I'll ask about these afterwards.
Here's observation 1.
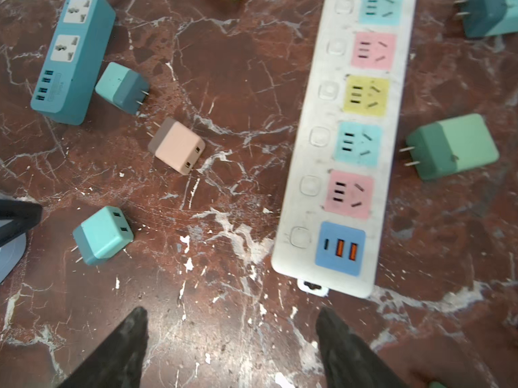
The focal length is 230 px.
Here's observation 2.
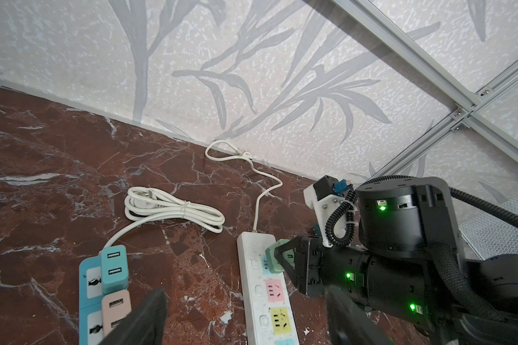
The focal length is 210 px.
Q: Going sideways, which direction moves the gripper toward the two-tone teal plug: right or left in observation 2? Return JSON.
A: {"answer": "left"}
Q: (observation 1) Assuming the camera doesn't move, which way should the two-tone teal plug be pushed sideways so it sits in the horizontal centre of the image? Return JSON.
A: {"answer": "left"}
